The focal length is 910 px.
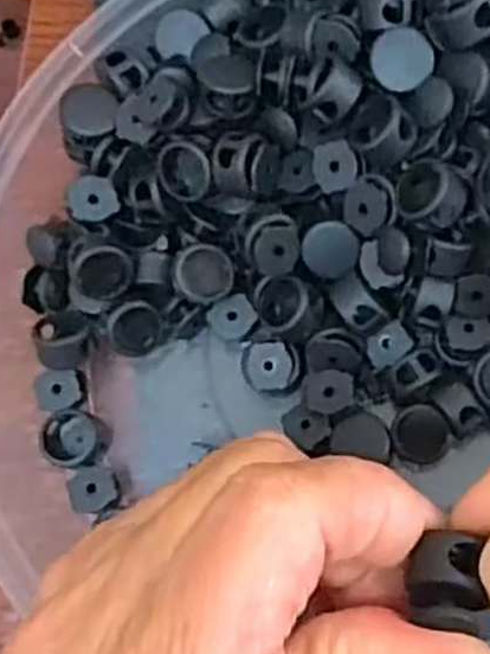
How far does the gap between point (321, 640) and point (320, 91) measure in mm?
141

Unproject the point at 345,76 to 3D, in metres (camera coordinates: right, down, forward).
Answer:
(0.027, -0.065, 0.241)

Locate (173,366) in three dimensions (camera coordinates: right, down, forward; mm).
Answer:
(-21, 13, 282)

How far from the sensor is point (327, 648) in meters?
0.16

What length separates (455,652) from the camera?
0.16 m

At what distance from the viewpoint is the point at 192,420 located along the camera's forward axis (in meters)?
0.28

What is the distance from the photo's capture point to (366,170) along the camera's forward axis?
243mm

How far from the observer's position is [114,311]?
27.0 centimetres

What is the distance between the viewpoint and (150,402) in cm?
28.1

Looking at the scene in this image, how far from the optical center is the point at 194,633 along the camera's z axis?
137mm

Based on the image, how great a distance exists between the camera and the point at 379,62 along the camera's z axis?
0.792ft

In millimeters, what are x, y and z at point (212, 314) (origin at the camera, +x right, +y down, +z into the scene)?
(-9, -3, 271)

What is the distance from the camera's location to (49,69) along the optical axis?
272 mm

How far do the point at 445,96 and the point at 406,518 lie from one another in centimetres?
11.9
